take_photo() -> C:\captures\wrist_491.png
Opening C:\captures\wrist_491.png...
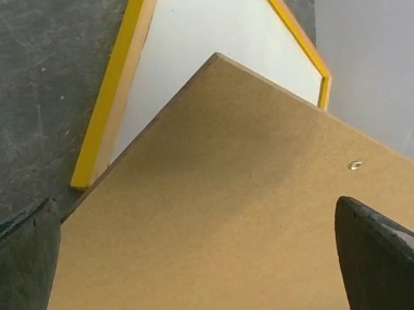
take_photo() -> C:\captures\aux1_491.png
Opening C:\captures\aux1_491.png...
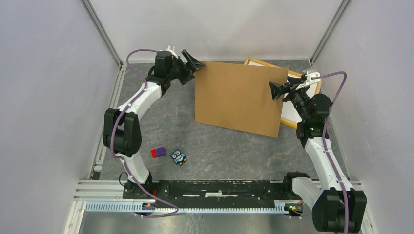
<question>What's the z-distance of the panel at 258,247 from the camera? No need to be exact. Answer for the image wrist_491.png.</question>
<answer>22 centimeters</answer>
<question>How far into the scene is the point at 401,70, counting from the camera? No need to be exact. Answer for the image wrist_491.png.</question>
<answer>75 centimeters</answer>
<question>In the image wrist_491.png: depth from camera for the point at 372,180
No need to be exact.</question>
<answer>20 centimeters</answer>
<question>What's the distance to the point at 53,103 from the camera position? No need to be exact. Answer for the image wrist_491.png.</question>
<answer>35 centimeters</answer>
